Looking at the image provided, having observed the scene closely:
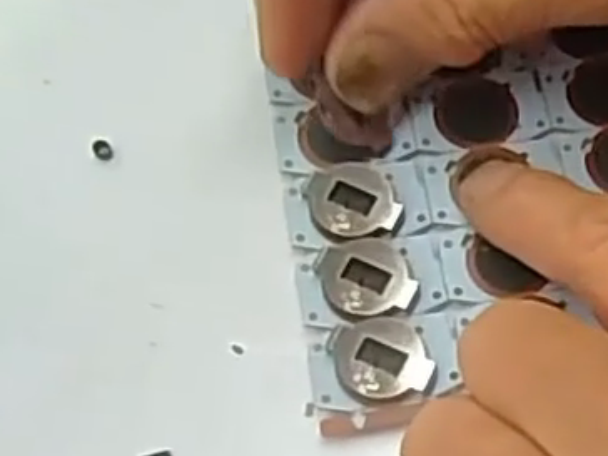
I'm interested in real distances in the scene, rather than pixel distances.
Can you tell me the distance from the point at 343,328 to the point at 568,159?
63 mm

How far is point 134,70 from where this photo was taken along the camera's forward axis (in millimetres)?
258

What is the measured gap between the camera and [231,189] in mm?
240

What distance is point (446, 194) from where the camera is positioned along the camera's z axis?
0.23 meters

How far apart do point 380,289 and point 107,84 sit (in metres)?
0.08

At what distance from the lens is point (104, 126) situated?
25.1 centimetres

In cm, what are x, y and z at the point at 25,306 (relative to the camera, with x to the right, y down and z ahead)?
(-5.7, 1.7, 23.4)

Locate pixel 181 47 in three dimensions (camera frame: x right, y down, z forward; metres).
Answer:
(-0.027, -0.041, 0.261)

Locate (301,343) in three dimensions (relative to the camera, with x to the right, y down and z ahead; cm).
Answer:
(0.0, 2.4, 22.2)

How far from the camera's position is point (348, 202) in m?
0.23

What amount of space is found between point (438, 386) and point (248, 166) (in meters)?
0.07

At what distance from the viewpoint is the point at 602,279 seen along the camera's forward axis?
175 mm

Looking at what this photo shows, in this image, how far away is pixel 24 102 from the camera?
25.7 centimetres

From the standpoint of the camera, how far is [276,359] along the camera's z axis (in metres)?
0.22

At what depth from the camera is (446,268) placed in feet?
0.73
